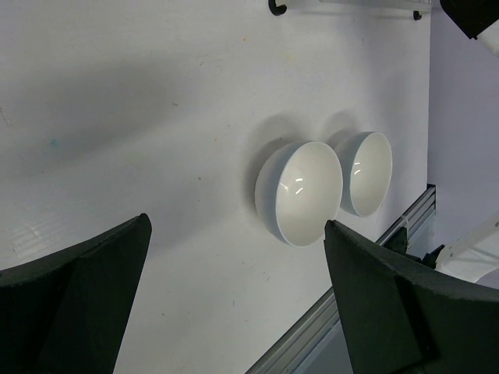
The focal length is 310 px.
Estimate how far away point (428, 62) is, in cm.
63.0
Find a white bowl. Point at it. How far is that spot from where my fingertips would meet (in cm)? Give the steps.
Where the fingertips would meet: pixel (236, 225), depth: about 14.9 cm
White bowl: pixel (299, 188), depth: about 38.3 cm
Forward = object depth - fingertip depth = 38.3 - 14.9 = 23.4 cm
Right of the fingertips: about 6.9 cm
Down from the fingertips: about -1.8 cm
Distance = sqrt(forward^2 + right^2 + down^2) = sqrt(23.4^2 + 6.9^2 + (-1.8)^2) = 24.5 cm
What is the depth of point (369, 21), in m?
0.46
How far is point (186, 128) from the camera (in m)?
0.29
